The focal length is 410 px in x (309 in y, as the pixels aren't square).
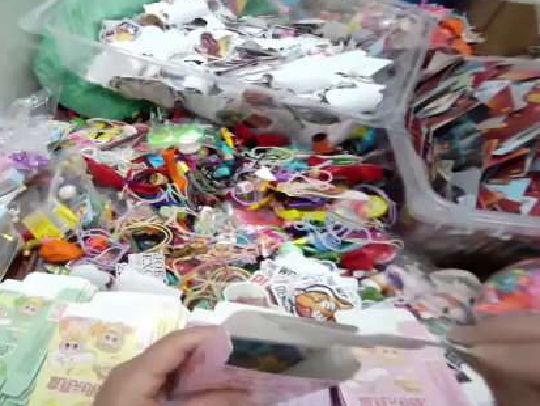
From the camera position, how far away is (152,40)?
55.2 cm

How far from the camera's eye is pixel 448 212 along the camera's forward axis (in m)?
0.450

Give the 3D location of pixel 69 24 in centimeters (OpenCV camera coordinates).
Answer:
(-25.5, -31.2, 47.5)

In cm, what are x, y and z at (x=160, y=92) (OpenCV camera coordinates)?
(-14.1, -19.4, 51.9)

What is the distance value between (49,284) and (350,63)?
0.498 meters

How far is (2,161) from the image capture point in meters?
0.442

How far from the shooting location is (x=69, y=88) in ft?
1.928

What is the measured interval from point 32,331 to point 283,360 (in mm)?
208

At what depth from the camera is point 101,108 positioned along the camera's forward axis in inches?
23.22

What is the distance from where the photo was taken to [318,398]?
12.90 inches

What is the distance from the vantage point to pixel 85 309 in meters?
0.326

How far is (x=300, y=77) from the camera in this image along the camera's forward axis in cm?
52.0

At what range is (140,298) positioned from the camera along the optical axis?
356 millimetres

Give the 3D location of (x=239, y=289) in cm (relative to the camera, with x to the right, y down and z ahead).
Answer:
(-3.1, 10.8, 40.3)
